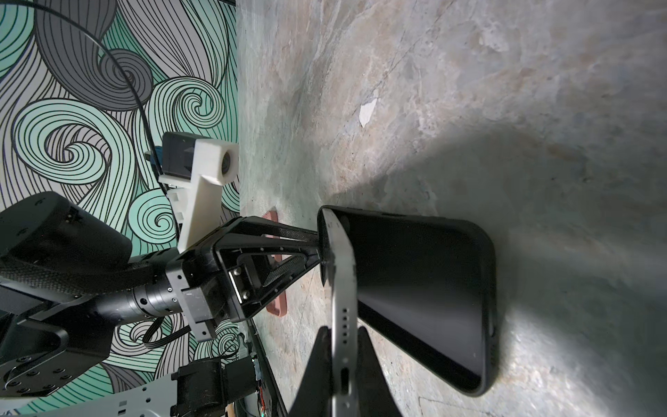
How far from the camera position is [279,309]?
36.2 cm

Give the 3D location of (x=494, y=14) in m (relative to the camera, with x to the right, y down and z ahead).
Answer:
(0.062, -0.074, 0.097)

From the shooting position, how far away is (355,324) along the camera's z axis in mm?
69

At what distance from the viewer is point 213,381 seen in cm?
41.0

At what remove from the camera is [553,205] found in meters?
0.083

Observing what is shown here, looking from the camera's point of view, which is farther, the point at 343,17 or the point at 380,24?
the point at 343,17

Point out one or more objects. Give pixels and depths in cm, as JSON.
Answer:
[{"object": "black soft-walled phone case", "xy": [483, 306], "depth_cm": 9.9}]

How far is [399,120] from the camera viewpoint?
0.143 metres

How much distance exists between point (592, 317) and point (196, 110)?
2.486 ft

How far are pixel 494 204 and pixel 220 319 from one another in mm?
203

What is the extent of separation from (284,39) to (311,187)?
0.642 feet

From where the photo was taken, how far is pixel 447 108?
0.381ft

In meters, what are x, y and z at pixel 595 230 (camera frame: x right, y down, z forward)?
(0.080, 0.008, 0.075)

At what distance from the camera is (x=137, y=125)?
55.7cm

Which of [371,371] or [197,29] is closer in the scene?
[371,371]

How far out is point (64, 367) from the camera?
191 millimetres

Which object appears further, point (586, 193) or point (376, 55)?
point (376, 55)

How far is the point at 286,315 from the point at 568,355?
1.067 feet
